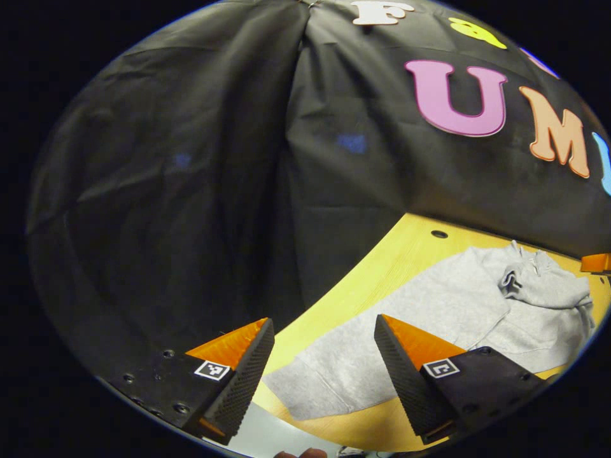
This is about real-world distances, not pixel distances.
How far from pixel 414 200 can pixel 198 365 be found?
0.68 metres

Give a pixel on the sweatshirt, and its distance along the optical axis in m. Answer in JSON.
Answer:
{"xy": [489, 306], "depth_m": 0.200}

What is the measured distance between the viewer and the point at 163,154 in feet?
1.01

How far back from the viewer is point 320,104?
0.56 meters

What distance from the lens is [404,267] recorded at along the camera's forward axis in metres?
0.37

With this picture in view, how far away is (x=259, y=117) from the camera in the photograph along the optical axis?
480 millimetres

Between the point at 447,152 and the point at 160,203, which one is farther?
the point at 447,152

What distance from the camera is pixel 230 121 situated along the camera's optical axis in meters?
0.40

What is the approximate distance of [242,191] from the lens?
0.51 meters

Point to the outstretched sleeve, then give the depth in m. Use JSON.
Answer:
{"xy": [330, 375], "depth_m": 0.165}

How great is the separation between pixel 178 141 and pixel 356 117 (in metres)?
0.51

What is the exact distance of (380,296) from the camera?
300 millimetres

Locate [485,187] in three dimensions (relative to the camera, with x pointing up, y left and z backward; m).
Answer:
(0.151, -0.544, -0.427)

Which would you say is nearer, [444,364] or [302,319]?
[444,364]

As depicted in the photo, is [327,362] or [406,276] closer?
[327,362]

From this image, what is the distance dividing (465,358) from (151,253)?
0.48 meters

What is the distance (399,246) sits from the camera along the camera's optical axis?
454 mm

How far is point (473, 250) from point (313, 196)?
538mm

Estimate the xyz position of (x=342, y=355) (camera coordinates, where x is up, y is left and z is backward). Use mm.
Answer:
(-168, -39, -193)
